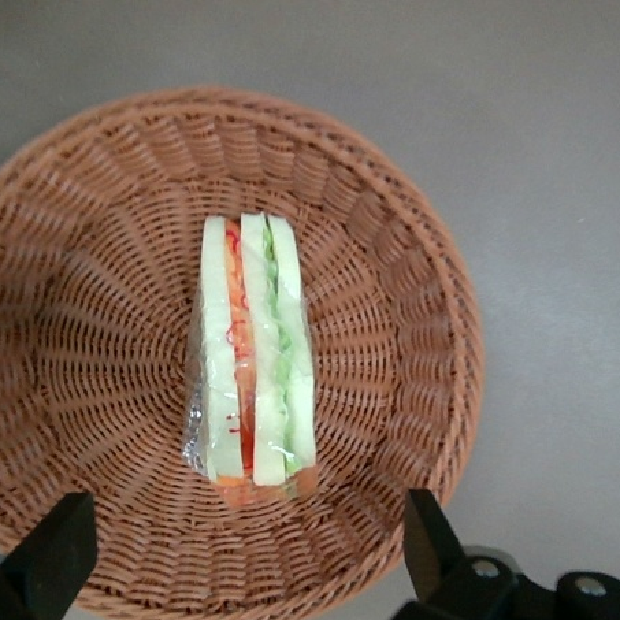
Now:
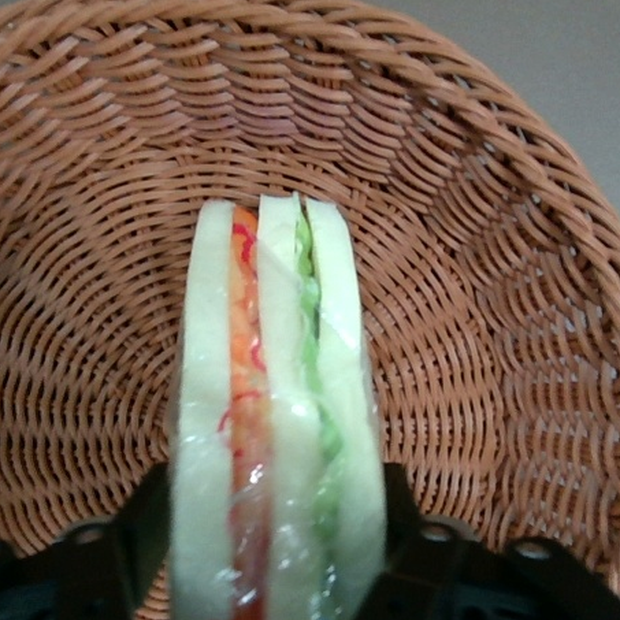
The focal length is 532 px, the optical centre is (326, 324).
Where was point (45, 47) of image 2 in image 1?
[116, 130]
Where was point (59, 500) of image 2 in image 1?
[111, 405]
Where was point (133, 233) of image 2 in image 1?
[161, 235]
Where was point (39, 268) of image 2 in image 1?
[101, 257]
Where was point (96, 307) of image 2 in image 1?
[137, 281]
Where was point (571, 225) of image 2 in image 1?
[420, 235]
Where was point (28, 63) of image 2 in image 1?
[105, 138]
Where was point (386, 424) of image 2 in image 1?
[319, 357]
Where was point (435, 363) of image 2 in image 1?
[351, 319]
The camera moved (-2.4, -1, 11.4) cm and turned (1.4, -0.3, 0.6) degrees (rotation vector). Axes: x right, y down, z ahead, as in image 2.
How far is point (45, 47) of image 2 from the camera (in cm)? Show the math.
Same point in image 1: (116, 130)
Lens distortion: small
With the camera's turn undone = (116, 130) rotated by (-1.4, 0.3, -0.6) degrees = (119, 147)
Disparity in y = 147 - 47 = 100 px
Pixels from centre = 147 - 324 = -177 px
Depth = (focal length * move down - pixels from centre * move ahead) / disparity = (532 * (-1) - (-177) * 11.4) / 100 = (-532 - (-2017.8)) / 100 = 1485.8 / 100 = 14.9 cm
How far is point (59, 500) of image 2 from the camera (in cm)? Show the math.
Same point in image 1: (111, 405)
Lens distortion: small
With the camera's turn undone = (111, 405) rotated by (-1.4, 0.3, -0.6) degrees = (114, 420)
Disparity in y = 420 - 500 = -80 px
Pixels from centre = 420 - 324 = 96 px
Depth = (focal length * move down - pixels from centre * move ahead) / disparity = (532 * (-1) - 96 * 11.4) / (-80) = (-532 - 1094.4) / (-80) = -1626.4 / (-80) = 20.3 cm
